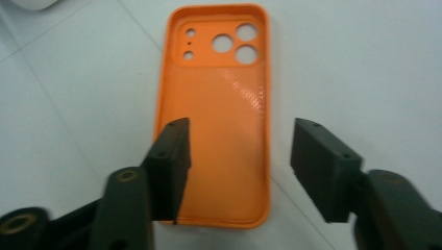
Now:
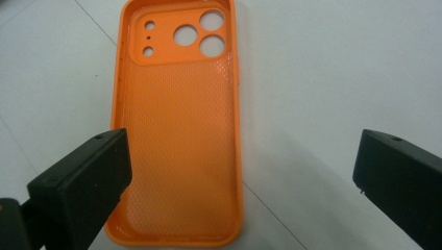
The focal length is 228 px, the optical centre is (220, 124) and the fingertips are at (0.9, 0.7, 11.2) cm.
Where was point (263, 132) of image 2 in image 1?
[289, 133]
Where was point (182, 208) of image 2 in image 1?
[218, 194]
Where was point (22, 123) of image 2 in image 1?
[72, 111]
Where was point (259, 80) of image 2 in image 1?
[287, 87]
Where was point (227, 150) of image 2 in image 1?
[258, 147]
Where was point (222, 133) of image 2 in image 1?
[254, 131]
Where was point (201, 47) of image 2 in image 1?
[236, 55]
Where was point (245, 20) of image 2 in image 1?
[276, 34]
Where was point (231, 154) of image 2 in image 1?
[261, 150]
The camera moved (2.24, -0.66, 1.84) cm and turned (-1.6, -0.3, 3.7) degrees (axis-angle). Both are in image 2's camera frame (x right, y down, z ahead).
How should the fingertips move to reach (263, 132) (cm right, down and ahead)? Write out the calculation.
Same point in image 1: (289, 133)
Lens distortion: small
Without the rotation = (289, 133) rotated by (1.6, 0.3, -3.7) degrees = (291, 122)
Disparity in x = 291 − 263 = 28 px
Pixels from centre = 291 − 220 = 71 px
Depth = (focal length × move right − pixels from centre × move ahead) / disparity = (228 × 2.24 − 71 × 1.84) / 28 = (510.72 − 130.64) / 28 = 380.08 / 28 = 13.6 cm
Right of the camera = (x − centre x) × depth / focal length = (263 − 220) × 13.6 / 228 = 2.6 cm
Down from the camera = (y − centre y) × depth / focal length = (132 − 124) × 13.6 / 228 = 0.5 cm
Offset = (right, down, depth) − fingertips = (2.6, 0.5, 13.6) − (0.9, 0.7, 11.2) = (1.7, -0.2, 2.4) cm
Between the fingers? no
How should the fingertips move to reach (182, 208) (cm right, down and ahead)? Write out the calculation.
Same point in image 1: (218, 194)
Lens distortion: small
Without the rotation = (218, 194) rotated by (1.6, 0.3, -3.7) degrees = (223, 187)
Disparity in x = 223 − 182 = 41 px
Pixels from centre = 223 − 220 = 3 px
Depth = (focal length × move right − pixels from centre × move ahead) / disparity = (228 × 2.24 − 3 × 1.84) / 41 = (510.72 − 5.52) / 41 = 505.2 / 41 = 12.3 cm
Right of the camera = (x − centre x) × depth / focal length = (182 − 220) × 12.3 / 228 = -2.1 cm
Down from the camera = (y − centre y) × depth / focal length = (208 − 124) × 12.3 / 228 = 4.5 cm
Offset = (right, down, depth) − fingertips = (-2.1, 4.5, 12.3) − (0.9, 0.7, 11.2) = (-3.0, 3.8, 1.1) cm
Between the fingers? no
